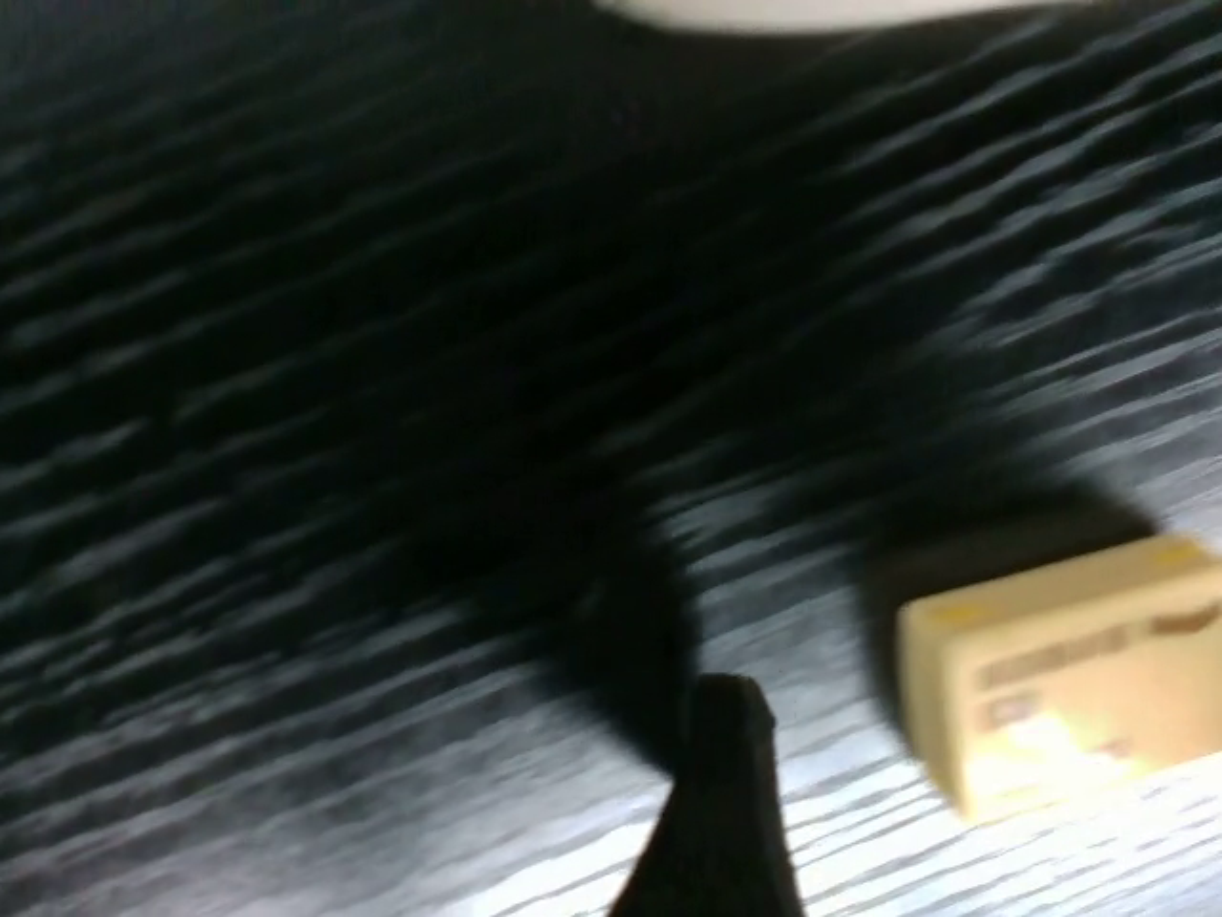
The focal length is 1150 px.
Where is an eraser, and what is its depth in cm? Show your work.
Pixel: (1062, 679)
Endpoints: (1042, 565), (1101, 785)
Span in the image = √((1101 − 1042)² + (785 − 565)²) = 228 px
Physical span ≈ 2.4 cm
Distance = focal length × physical span ÷ span in the image = 1150 × 2.4 ÷ 228 = 12.1 cm
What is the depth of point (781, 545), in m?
0.12
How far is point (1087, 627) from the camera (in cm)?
11.8
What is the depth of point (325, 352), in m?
0.11
